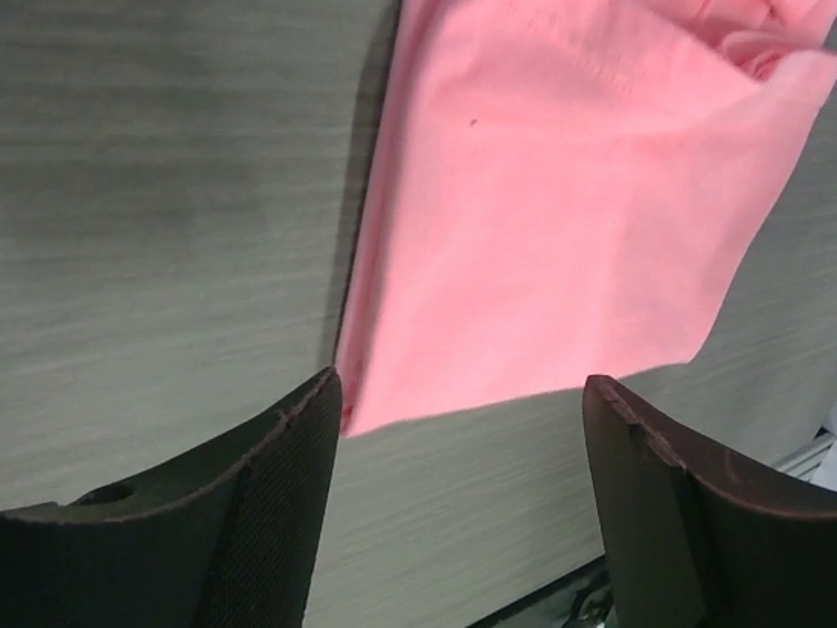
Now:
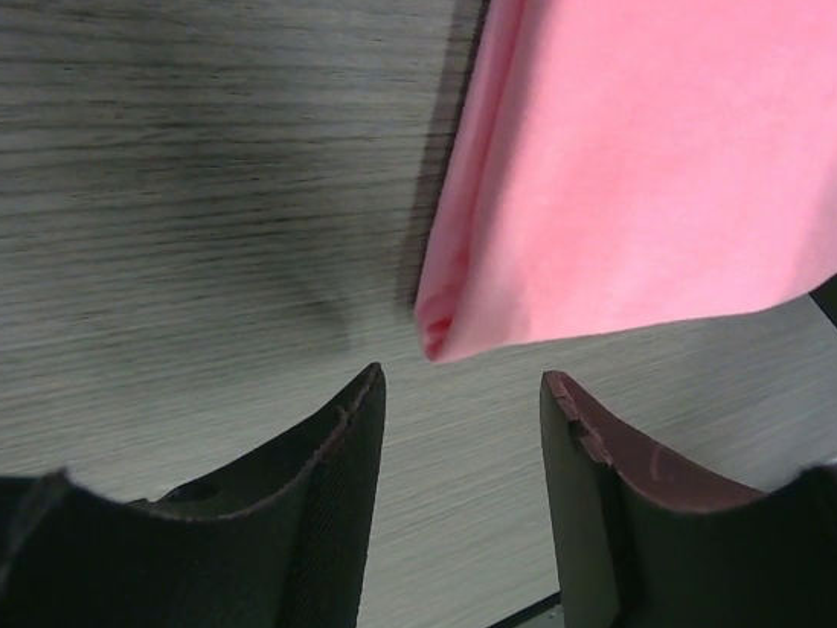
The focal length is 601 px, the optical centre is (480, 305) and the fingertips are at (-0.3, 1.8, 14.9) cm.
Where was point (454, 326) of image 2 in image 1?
[355, 412]
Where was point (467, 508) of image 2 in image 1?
[390, 544]
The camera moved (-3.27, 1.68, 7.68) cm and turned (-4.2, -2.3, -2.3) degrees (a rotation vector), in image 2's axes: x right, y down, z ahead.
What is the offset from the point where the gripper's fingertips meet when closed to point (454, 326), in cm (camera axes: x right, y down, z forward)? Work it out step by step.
Match in image 1: (355, 412)
Lens distortion: small
Corrected for the turn = (355, 412) rotated by (4.2, 2.3, 2.3) degrees = (378, 362)
Shift in x = 378 - 454 = -76 px
Pixels from centre = 378 - 480 = -102 px
Depth = (focal length × move right - pixels from centre × move ahead) / shift = (601 × (-3.27) - (-102) × 7.68) / (-76) = (-1965.27 - (-783.36)) / (-76) = -1181.91 / (-76) = 15.6 cm
Right of the camera = (x - centre x) × depth / focal length = (454 - 480) × 15.6 / 601 = -0.7 cm
Down from the camera = (y - centre y) × depth / focal length = (326 - 305) × 15.6 / 601 = 0.5 cm
From the fingertips = (right, down, depth) - fingertips = (-0.7, 0.5, 15.6) - (-0.3, 1.8, 14.9) = (-0.4, -1.3, 0.7) cm
Is that point where the fingertips would close? maybe
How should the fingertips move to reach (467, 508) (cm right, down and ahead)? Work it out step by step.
Match in image 1: (390, 544)
Lens distortion: small
Corrected for the turn = (390, 544) rotated by (4.2, 2.3, 2.3) degrees = (408, 490)
Shift in x = 408 - 467 = -59 px
Pixels from centre = 408 - 480 = -72 px
Depth = (focal length × move right - pixels from centre × move ahead) / shift = (601 × (-3.27) - (-72) × 7.68) / (-59) = (-1965.27 - (-552.96)) / (-59) = -1412.31 / (-59) = 23.9 cm
Right of the camera = (x - centre x) × depth / focal length = (467 - 480) × 23.9 / 601 = -0.5 cm
Down from the camera = (y - centre y) × depth / focal length = (508 - 305) × 23.9 / 601 = 8.1 cm
From the fingertips = (right, down, depth) - fingertips = (-0.5, 8.1, 23.9) - (-0.3, 1.8, 14.9) = (-0.2, 6.3, 9.0) cm
Is that point where the fingertips would close? no
